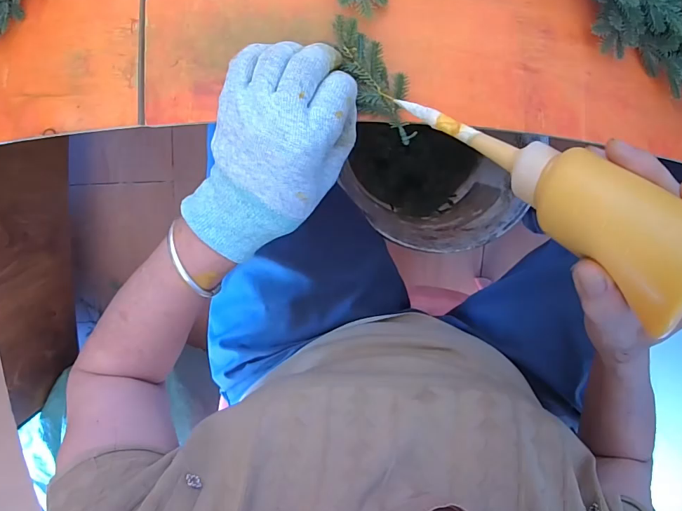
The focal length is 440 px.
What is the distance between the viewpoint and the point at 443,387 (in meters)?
0.29

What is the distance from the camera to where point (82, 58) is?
0.27m

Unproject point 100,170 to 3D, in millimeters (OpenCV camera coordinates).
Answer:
(-492, -183, 791)

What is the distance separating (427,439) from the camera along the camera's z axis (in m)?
0.25

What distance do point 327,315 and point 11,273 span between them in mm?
502

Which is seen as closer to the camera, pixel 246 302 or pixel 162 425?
pixel 162 425

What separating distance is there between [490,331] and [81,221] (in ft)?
2.66

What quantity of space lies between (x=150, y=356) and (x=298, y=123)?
0.695 feet

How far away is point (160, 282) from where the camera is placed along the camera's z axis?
0.29 metres

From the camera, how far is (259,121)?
8.81 inches

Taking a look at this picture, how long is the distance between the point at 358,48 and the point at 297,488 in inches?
10.60

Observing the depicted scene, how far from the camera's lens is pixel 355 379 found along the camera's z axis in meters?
0.31

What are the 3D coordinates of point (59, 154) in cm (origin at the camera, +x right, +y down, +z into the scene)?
(-48.5, -18.7, 63.2)

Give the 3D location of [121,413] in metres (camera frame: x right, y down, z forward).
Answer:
(-0.155, 0.117, 0.271)

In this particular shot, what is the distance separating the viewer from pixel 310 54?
0.733ft

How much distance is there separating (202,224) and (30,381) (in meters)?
0.58

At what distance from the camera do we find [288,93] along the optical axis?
22.1 centimetres

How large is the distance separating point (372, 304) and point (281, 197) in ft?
0.75

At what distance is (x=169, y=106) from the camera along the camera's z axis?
279 mm
